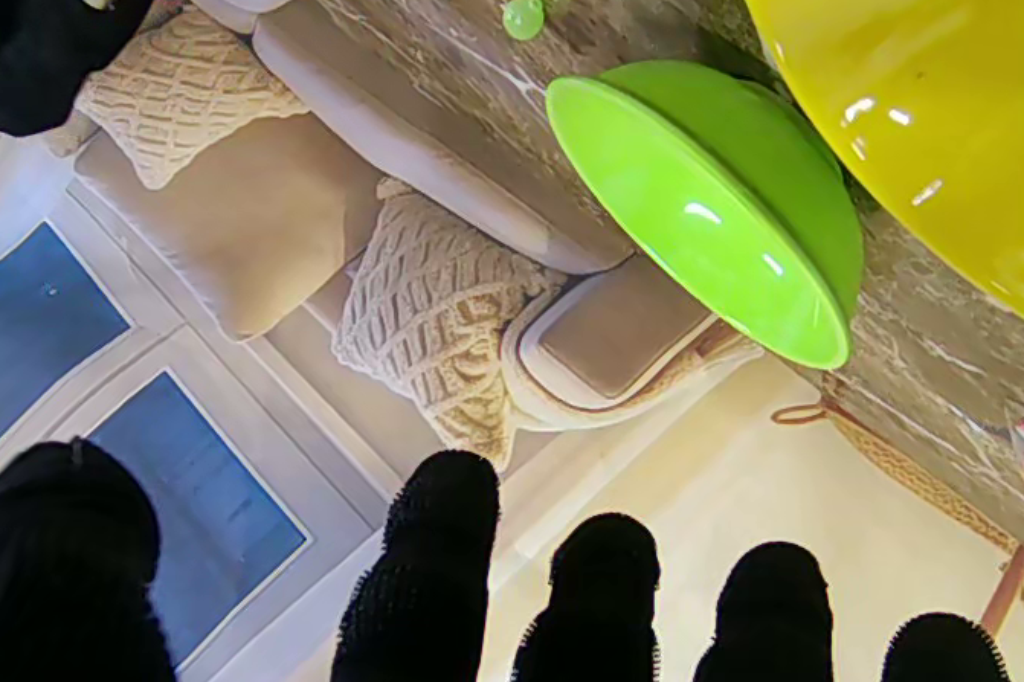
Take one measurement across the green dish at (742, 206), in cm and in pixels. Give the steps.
Actual span ≈ 11.0 cm
Opposite edges: (605, 74), (854, 307)
Span in pixels = √((854 - 605)² + (307 - 74)²) = 341 px
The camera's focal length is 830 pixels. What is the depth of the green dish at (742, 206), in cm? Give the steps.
Distance = focal length · actual span / span in pixels = 830 · 11.0 / 341 = 26.8 cm
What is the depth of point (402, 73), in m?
0.684
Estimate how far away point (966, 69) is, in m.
0.152
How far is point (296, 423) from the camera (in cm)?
64.9
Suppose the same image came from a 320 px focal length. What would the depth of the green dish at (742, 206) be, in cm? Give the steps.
Distance = focal length · actual span / span in pixels = 320 · 11.0 / 341 = 10.3 cm
